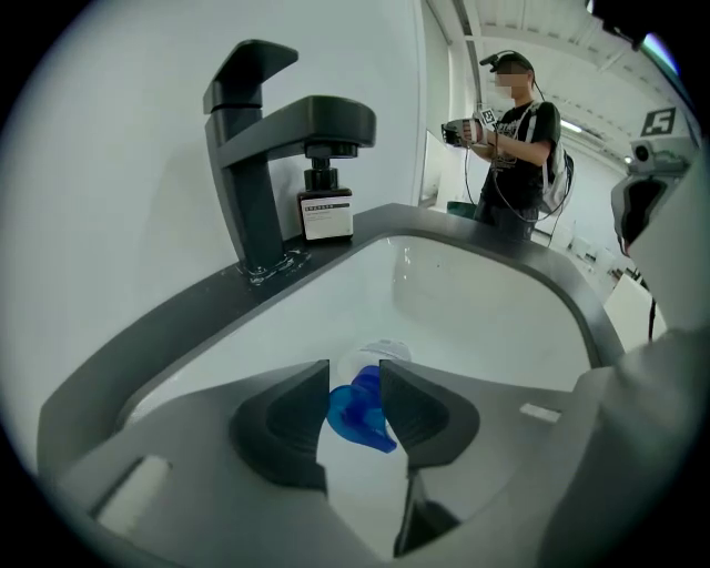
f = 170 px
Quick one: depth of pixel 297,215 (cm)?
24.1 centimetres

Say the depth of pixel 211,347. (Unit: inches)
4.1 inches

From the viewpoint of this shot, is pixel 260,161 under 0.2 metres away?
Yep

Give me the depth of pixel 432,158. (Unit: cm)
173.2 centimetres

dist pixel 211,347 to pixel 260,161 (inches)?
6.2 inches

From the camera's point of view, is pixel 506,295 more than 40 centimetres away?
Nope

